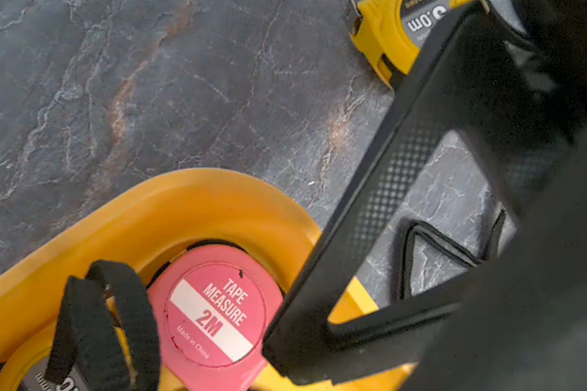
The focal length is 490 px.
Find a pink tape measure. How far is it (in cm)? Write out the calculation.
Position in the image: (215, 298)
Edges: (173, 371), (258, 264)
Span in the image = √((258 − 173)² + (371 − 264)²) = 137 px
Physical span ≈ 5.4 cm
Depth = focal length × physical span / span in the image = 490 × 5.4 / 137 = 19.3 cm
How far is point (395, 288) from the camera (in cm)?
24.2
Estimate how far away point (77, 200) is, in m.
0.230
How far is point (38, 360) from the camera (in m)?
0.182
